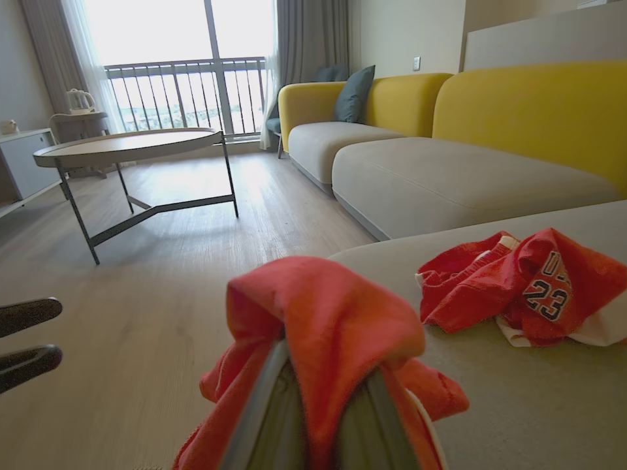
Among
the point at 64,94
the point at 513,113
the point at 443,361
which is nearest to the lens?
the point at 443,361

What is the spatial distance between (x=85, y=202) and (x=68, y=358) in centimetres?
171.4

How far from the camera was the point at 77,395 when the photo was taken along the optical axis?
2.545 ft

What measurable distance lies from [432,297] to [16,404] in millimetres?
1001

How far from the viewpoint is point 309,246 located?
1.38 m

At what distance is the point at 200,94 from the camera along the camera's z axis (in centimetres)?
333.9

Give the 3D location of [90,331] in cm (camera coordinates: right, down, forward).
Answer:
(-68.3, 29.8, 98.8)

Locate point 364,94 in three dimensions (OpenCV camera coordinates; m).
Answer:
(0.382, -1.036, 2.364)

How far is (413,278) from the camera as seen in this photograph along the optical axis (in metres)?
0.44

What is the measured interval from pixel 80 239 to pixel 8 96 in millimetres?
1555

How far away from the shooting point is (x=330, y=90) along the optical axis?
104.17 inches

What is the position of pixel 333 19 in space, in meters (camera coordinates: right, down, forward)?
(0.202, -2.160, 3.175)

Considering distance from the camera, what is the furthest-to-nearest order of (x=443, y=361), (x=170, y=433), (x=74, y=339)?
(x=74, y=339) → (x=170, y=433) → (x=443, y=361)

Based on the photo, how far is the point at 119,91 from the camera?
3.12 metres

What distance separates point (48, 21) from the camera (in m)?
2.61

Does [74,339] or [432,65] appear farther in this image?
[432,65]

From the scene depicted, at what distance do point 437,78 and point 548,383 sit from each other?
5.918 feet

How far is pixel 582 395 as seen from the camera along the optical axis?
25.6cm

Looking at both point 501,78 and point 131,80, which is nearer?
point 501,78

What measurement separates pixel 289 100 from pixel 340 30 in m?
1.22

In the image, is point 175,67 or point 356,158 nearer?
point 356,158

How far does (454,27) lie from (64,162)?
6.858 feet

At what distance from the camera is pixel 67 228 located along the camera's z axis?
1822 millimetres
